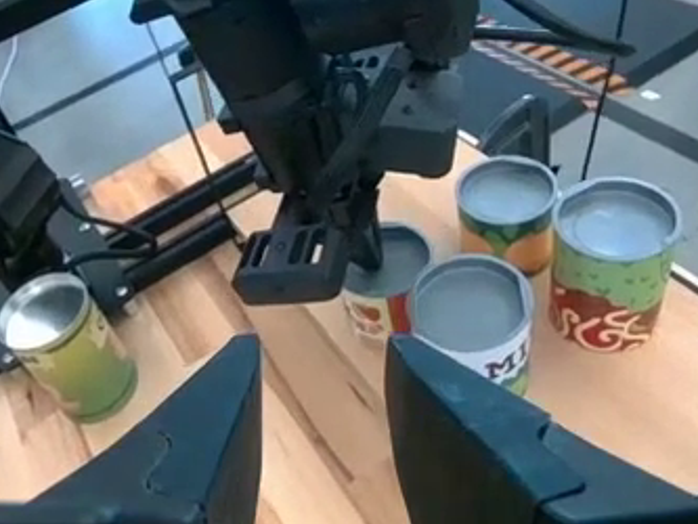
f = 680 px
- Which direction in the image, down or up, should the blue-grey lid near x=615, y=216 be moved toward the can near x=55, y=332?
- down
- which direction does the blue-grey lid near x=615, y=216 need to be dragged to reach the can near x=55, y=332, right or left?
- left
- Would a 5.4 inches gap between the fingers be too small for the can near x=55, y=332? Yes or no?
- no
